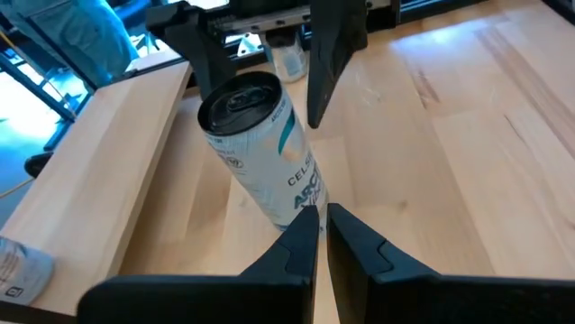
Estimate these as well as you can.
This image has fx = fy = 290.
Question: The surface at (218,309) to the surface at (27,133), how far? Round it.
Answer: 3.27 m.

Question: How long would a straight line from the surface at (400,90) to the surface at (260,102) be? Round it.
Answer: 0.25 m.

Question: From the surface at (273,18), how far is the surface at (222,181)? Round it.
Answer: 0.20 m.

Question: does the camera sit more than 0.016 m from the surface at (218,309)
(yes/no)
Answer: Yes.

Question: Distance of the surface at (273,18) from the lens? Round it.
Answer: 0.21 m.

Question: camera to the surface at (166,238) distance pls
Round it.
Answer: 0.32 m.

